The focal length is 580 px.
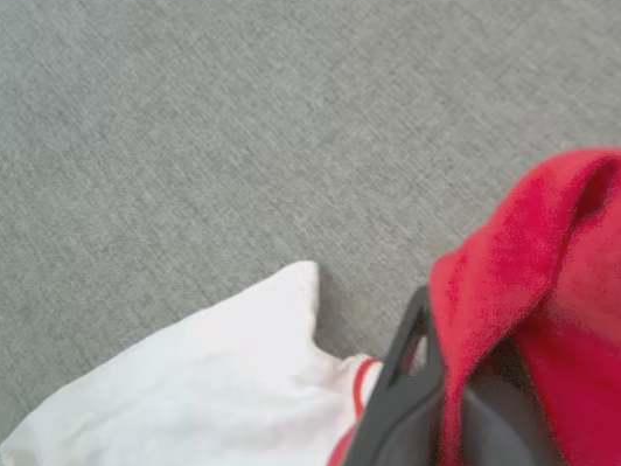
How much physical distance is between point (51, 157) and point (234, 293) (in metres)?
0.10

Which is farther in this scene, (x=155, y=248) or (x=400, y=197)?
(x=155, y=248)

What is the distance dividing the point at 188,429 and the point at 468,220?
0.356 ft

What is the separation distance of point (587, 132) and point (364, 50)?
0.08 meters

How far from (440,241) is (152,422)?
0.11 m

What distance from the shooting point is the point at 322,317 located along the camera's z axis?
0.18 metres

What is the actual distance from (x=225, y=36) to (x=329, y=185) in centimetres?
7.6

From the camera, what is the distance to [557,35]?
0.18m

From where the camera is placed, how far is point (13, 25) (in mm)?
275

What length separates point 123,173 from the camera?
0.741 feet

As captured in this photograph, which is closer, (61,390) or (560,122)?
(560,122)

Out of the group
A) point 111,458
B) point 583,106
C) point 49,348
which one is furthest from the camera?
point 49,348

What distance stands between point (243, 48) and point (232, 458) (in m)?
0.14

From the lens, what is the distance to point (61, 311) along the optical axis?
0.22 m

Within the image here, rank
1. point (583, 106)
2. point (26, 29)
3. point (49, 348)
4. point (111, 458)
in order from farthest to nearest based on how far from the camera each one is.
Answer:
point (26, 29), point (49, 348), point (111, 458), point (583, 106)

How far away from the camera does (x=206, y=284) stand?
19.8 cm

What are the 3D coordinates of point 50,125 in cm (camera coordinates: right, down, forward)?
(-9.8, -4.1, 24.8)

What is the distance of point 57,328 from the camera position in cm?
22.1

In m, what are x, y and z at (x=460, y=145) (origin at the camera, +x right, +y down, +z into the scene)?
(0.047, -0.028, 0.177)

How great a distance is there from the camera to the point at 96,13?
0.843ft

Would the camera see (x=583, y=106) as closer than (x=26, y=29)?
Yes

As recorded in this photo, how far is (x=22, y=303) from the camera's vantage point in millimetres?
232

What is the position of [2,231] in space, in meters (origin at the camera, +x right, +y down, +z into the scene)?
(-0.114, 0.000, 0.245)
